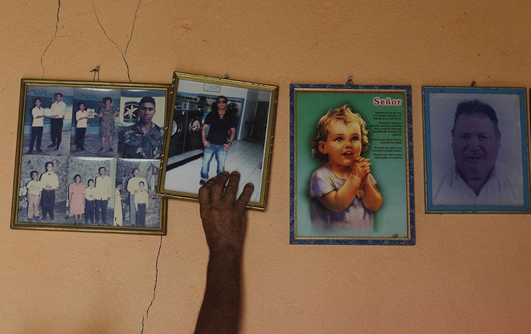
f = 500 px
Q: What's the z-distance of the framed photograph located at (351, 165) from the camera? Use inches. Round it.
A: The camera is 36 inches from the framed photograph located at (351, 165).
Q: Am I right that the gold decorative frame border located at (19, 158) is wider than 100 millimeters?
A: Yep.
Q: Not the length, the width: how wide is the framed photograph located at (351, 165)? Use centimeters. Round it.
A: Around 22 centimeters, I'd say.
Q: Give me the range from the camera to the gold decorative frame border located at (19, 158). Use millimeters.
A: 907 millimeters.
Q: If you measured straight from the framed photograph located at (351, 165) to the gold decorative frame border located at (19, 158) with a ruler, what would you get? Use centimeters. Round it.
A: About 61 centimeters, straight-line.
